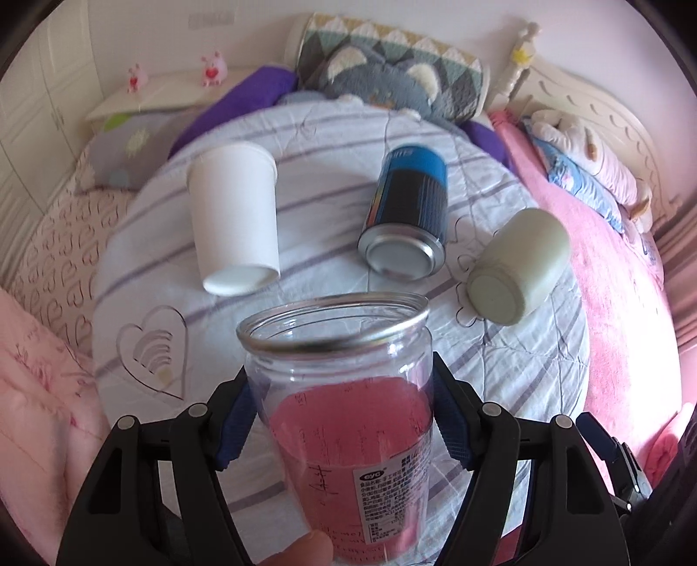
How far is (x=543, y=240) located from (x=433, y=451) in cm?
19.3

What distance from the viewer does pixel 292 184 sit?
24.2 cm

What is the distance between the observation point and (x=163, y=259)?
0.18 metres

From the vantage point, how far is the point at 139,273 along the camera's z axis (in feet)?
0.57

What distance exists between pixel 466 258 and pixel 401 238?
107 mm

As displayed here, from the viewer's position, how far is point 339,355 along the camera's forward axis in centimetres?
7.6

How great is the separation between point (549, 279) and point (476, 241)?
0.09 metres

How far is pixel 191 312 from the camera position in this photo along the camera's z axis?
0.17 metres

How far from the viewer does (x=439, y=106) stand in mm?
710

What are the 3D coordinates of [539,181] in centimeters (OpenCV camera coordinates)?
(65.0, -34.7, 66.2)

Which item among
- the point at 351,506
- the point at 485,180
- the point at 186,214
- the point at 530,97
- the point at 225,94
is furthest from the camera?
the point at 530,97

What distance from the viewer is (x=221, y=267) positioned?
0.475 feet

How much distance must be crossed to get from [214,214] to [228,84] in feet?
3.56

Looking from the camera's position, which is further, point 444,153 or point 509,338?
point 444,153

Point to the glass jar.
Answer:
[343, 418]

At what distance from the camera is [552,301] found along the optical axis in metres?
0.24

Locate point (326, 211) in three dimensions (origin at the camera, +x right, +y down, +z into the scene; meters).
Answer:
(-0.014, -0.067, 0.233)

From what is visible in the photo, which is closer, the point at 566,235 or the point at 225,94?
the point at 566,235
